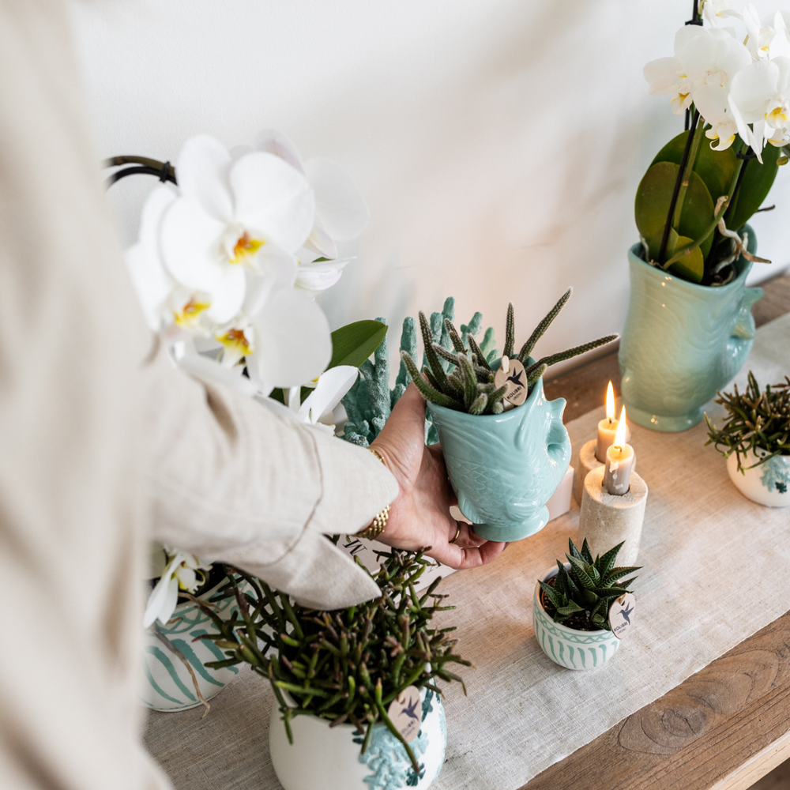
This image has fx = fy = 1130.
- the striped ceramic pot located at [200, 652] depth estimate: 33.0 in
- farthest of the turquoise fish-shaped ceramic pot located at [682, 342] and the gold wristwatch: The turquoise fish-shaped ceramic pot
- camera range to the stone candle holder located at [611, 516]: 37.0 in
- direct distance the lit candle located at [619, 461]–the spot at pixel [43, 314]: 20.6 in
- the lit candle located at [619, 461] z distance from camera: 36.5 in
